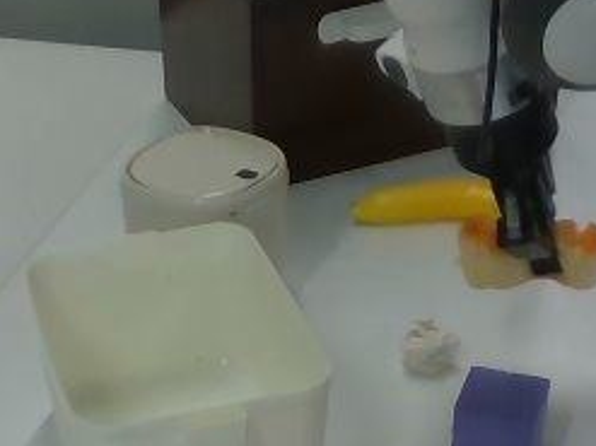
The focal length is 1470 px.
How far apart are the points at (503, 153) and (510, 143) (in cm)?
0.9
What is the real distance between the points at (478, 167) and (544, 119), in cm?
5.5
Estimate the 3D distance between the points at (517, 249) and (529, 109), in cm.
11.0
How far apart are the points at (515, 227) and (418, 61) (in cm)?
14.8
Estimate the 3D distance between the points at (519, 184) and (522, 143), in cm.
3.5
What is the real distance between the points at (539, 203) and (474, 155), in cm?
7.6
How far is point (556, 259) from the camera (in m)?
1.131
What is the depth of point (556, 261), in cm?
113.2
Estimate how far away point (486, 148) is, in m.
1.029
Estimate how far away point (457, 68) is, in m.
0.974
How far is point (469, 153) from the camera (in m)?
1.041
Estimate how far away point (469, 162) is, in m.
1.050
